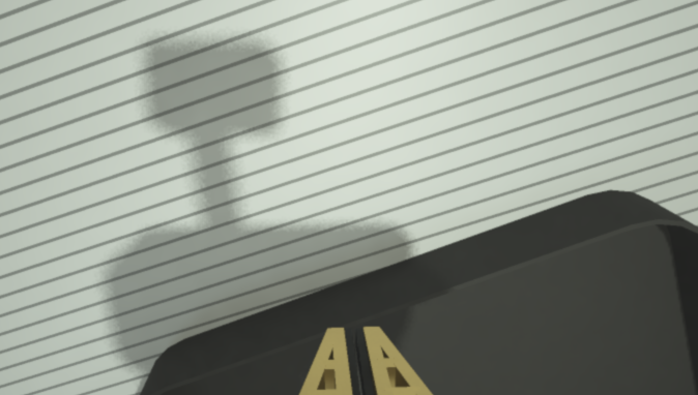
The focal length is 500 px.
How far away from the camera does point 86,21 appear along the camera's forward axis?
0.214 m

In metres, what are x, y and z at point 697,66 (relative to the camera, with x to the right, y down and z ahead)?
(0.162, -0.061, 0.238)

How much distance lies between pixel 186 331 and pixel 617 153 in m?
0.242

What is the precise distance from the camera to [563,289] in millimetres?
273

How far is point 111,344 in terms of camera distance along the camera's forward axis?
0.895 ft

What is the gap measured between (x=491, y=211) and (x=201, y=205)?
14.7 cm

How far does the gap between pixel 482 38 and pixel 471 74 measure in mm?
16

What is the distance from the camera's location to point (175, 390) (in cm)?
28.2

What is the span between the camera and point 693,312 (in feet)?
0.897

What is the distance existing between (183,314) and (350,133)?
134mm

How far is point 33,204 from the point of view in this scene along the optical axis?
0.793ft

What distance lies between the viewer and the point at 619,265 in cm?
27.0

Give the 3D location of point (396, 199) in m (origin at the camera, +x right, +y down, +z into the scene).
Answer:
(0.024, 0.001, 0.253)

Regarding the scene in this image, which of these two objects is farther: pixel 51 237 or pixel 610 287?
pixel 610 287

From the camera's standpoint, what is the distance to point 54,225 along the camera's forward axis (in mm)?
246

